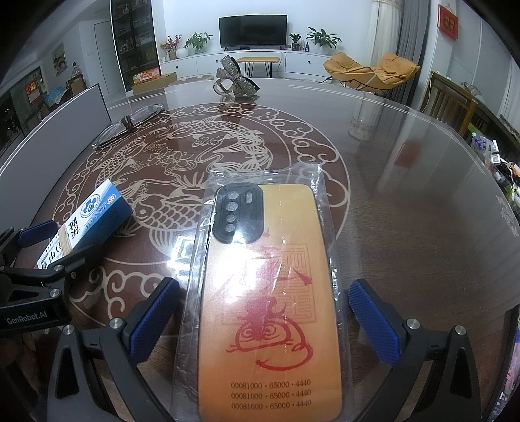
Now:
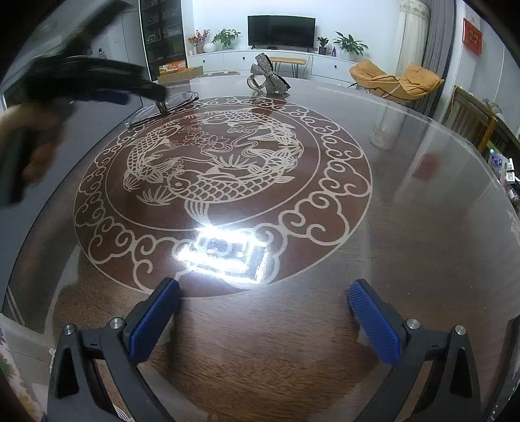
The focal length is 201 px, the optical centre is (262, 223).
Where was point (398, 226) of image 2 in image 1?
[381, 235]
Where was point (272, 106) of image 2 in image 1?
[240, 111]
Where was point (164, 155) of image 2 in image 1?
[129, 178]
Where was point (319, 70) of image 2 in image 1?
[293, 67]
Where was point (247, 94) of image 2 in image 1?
[214, 101]
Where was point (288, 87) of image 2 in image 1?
[256, 88]
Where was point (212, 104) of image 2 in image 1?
[178, 115]
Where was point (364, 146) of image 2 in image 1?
[340, 145]
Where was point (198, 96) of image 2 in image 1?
[164, 108]
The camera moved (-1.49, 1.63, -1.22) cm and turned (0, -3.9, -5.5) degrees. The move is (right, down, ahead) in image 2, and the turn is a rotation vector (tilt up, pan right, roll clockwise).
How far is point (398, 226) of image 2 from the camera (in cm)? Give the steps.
Same point in image 1: (381, 235)
Lens distortion: too large to triangulate
Estimated depth ≈ 14.2 cm
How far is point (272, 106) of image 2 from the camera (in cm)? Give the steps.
Same point in image 1: (240, 111)
Lens distortion: too large to triangulate
Estimated depth ≈ 27.8 cm
